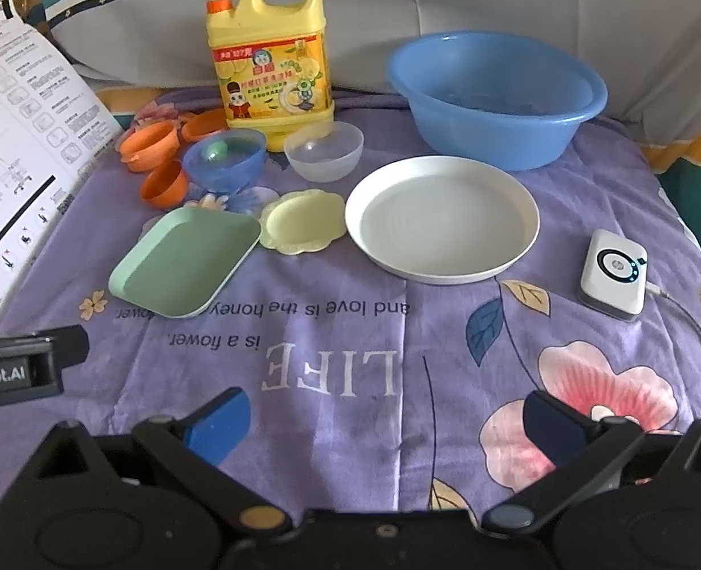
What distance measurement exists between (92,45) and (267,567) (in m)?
0.875

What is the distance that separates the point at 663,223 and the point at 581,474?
470 mm

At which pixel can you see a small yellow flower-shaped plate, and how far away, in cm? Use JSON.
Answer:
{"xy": [301, 219], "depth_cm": 44.1}

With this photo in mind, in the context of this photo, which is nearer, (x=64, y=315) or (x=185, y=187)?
(x=64, y=315)

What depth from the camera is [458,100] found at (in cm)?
57.5

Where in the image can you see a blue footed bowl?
(224, 159)

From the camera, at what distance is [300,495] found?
0.251 m

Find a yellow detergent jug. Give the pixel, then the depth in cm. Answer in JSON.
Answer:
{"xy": [269, 61], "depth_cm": 46.9}

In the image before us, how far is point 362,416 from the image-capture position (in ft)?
0.951

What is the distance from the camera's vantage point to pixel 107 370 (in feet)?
1.104

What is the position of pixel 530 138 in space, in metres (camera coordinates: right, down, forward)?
(0.190, -0.158, 0.406)

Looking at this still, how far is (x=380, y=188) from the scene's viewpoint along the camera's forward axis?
45.5 cm

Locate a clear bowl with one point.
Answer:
[322, 149]

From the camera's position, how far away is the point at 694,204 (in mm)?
456

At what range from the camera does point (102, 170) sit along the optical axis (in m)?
0.582

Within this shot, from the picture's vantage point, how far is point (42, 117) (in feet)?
1.829

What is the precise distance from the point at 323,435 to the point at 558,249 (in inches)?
10.89

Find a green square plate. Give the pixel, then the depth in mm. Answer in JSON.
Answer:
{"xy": [188, 259], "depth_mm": 419}

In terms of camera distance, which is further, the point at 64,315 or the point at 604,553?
the point at 64,315

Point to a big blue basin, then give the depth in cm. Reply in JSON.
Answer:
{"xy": [494, 97], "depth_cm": 57.2}

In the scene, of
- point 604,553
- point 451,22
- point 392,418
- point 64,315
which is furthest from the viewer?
point 451,22

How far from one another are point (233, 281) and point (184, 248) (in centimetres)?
8.8

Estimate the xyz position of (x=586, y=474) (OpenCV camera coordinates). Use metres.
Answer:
(0.041, 0.033, 0.061)
